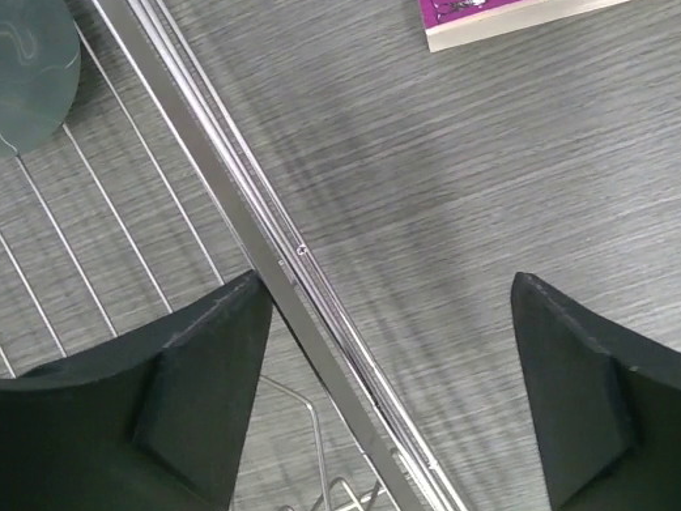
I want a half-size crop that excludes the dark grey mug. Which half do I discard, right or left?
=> Left
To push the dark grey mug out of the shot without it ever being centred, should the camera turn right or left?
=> Right
